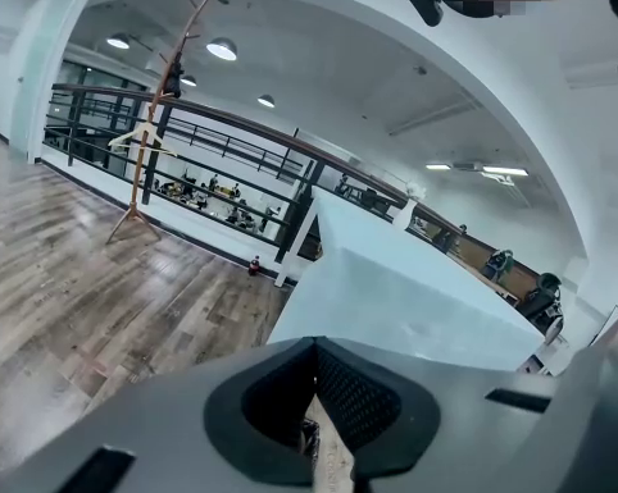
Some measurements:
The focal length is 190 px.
Query: Tell me the depth offset from the point at column 357, row 228 to the point at column 391, row 86. Answer in metres.
Result: The point at column 391, row 86 is more remote from the camera than the point at column 357, row 228 by 2.91 meters.
Query: Is the point at column 208, row 77 located more distant from the camera compared to the point at column 398, row 90?
Result: Yes.
Query: How far into the scene is the point at column 199, row 77, counting from the camera? Answer in metres.
Result: The photo places the point at column 199, row 77 at a depth of 4.66 meters.
Query: What depth would a depth sensor at the camera report for the point at column 214, row 287? Answer in metres.
Result: The photo places the point at column 214, row 287 at a depth of 1.10 meters.
Query: What's the camera depth reading for the point at column 164, row 366? Answer in metres.
Result: The photo places the point at column 164, row 366 at a depth of 0.58 meters.
